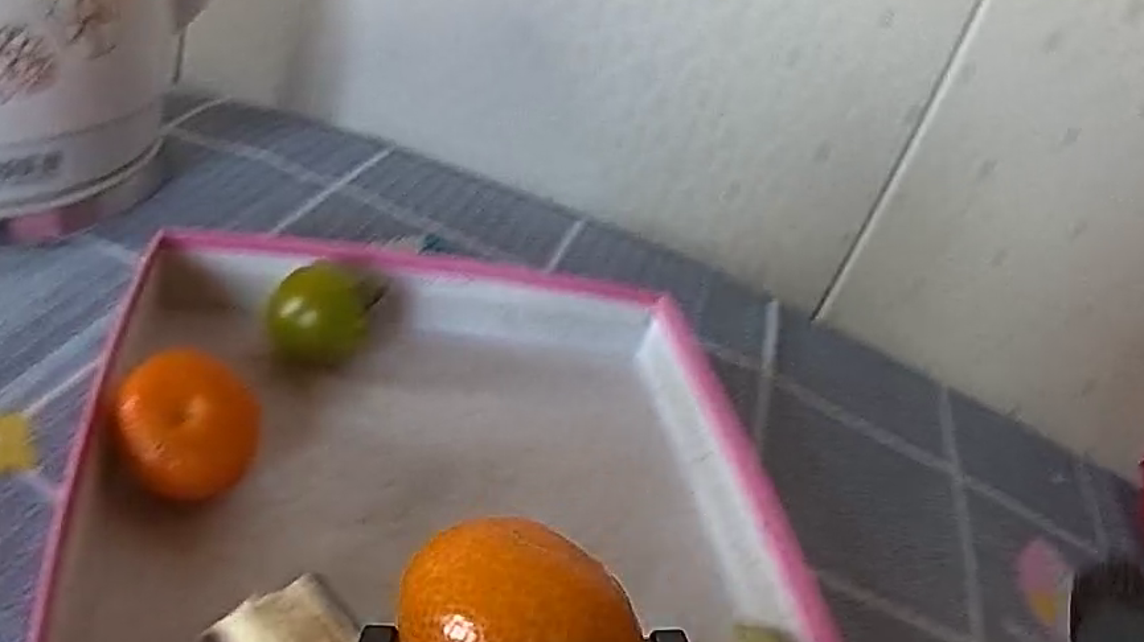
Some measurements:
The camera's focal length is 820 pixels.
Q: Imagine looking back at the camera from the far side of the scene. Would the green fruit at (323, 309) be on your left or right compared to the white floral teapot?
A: Left.
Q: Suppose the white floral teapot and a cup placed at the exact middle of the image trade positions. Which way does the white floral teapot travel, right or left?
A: Right.
